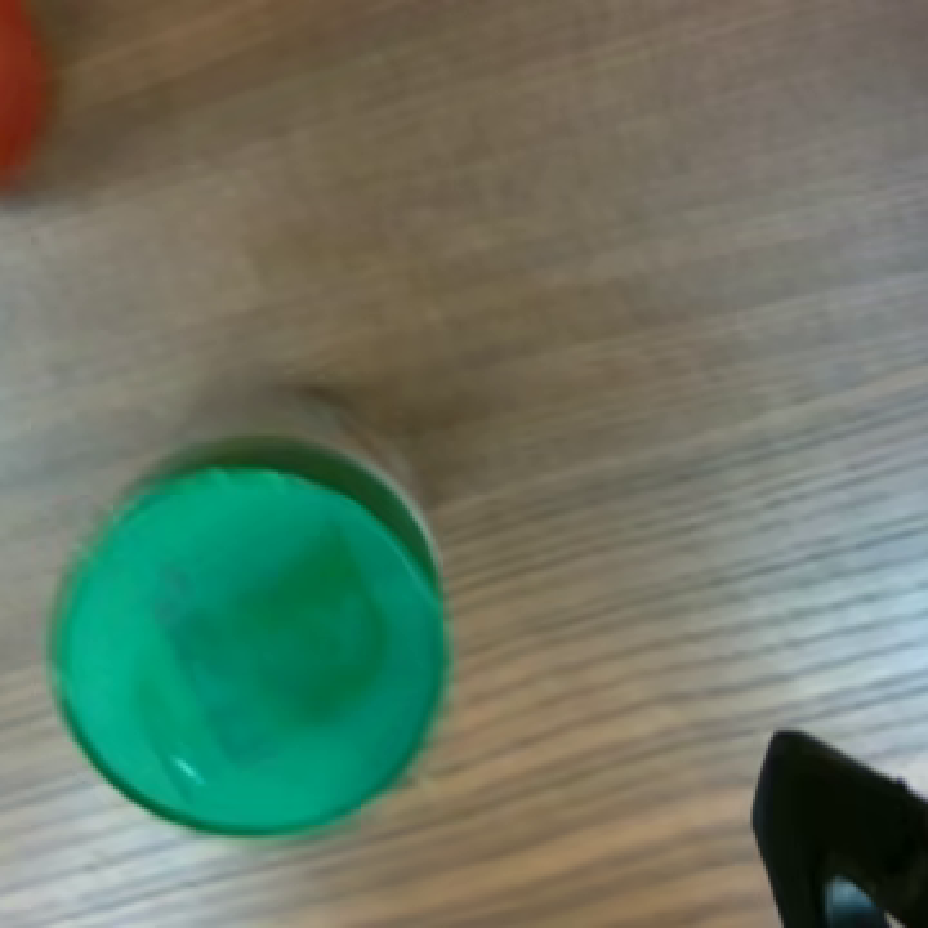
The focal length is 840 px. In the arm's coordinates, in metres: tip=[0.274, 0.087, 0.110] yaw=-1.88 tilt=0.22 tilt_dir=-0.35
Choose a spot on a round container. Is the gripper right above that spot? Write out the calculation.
Round container: pixel (248, 632)
Where the gripper would land: (350, 656)
Offset right in the image ≈ -0.015 m
Offset up in the image ≈ 0.003 m
Image right, in the arm's axes = (cos(yaw), sin(yaw)) = (cos(-1.88), sin(-1.88)) = (-0.304, -0.953)
Image up, in the arm's axes = (-sin(yaw), cos(yaw)) = (0.953, -0.304)
Move = offset right * image right + offset up * image up = -0.015 * (-0.304, -0.953) + 0.003 * (0.953, -0.304) = (0.007, 0.013) m
Target = tip + move = (0.274, 0.087) + (0.007, 0.013) = (0.281, 0.100) m
Length of the move = sqrt(0.007^2 + 0.013^2) = 0.015 m
Lined up (within 0.02 m)? 0.015 < 0.02, so yes
